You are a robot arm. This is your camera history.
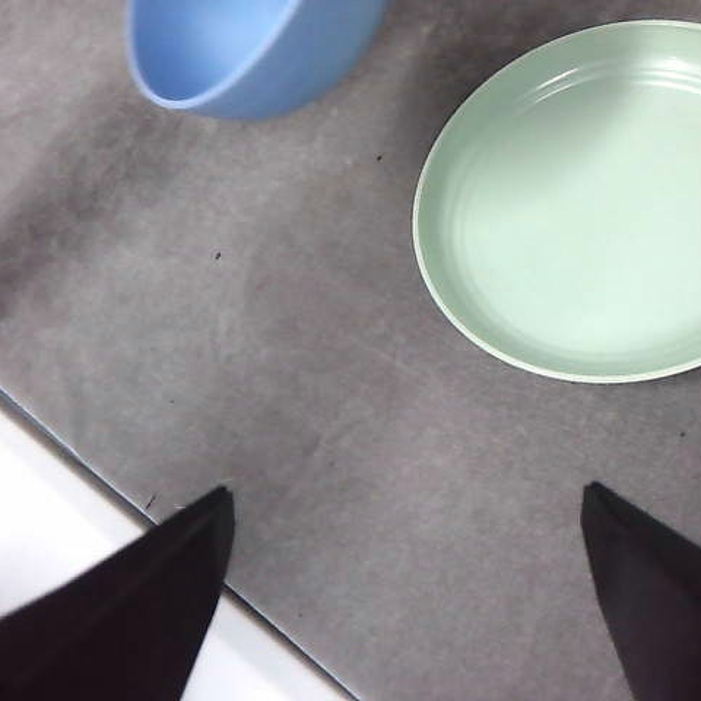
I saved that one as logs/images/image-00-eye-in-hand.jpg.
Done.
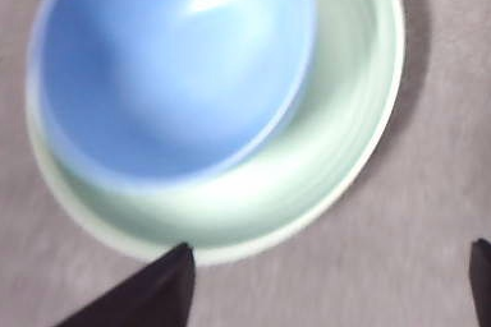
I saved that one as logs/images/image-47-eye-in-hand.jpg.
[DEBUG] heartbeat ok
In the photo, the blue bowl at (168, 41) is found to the left of the gripper.
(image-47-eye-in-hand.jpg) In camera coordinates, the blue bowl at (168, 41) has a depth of 0.325 m.
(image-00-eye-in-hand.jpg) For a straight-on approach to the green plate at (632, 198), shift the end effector 0.117 m to the right and 0.021 m up.
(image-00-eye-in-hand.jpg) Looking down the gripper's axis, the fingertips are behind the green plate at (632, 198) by 0.244 m.
